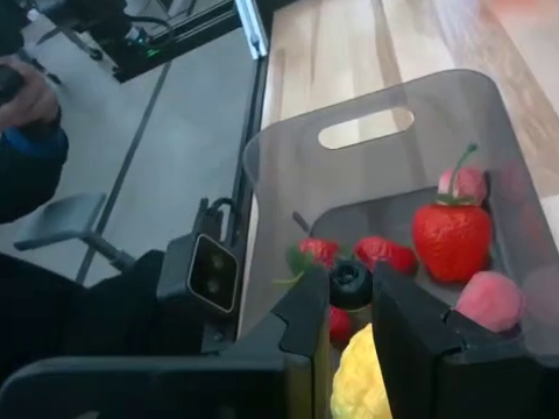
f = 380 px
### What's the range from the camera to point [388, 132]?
21.6 cm

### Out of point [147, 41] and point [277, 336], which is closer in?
point [277, 336]

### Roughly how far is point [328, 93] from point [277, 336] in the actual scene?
32.7 cm

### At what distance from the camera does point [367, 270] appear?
10.5 cm

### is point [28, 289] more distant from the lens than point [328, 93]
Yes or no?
yes

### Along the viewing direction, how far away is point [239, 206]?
32.3 cm

